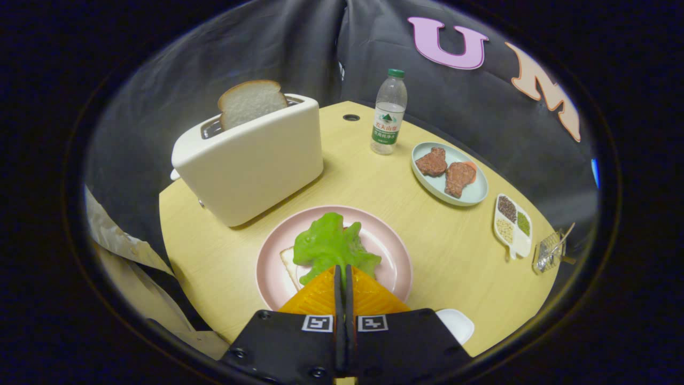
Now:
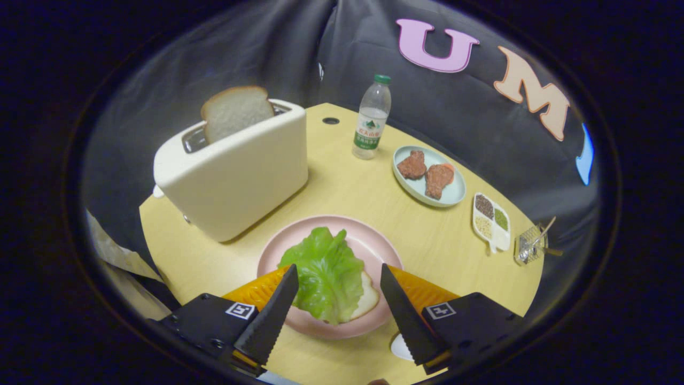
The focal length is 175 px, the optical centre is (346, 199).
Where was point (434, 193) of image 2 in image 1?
[453, 191]
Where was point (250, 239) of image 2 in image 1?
[261, 225]
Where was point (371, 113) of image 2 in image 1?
[388, 107]
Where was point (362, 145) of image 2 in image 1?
[379, 139]
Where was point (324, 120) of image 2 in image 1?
[344, 116]
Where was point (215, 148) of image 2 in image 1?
[228, 134]
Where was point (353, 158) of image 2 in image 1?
[371, 152]
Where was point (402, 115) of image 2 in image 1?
[423, 112]
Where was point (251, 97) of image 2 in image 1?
[264, 89]
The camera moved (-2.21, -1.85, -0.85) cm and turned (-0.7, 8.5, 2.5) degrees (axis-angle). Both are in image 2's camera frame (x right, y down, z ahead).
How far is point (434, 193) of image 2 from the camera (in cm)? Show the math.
Same point in image 1: (453, 191)
Lens distortion: too large to triangulate
Depth by eye ≈ 36.0 cm
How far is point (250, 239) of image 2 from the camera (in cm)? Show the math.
Same point in image 1: (261, 225)
Lens distortion: too large to triangulate
Depth by eye ≈ 25.2 cm
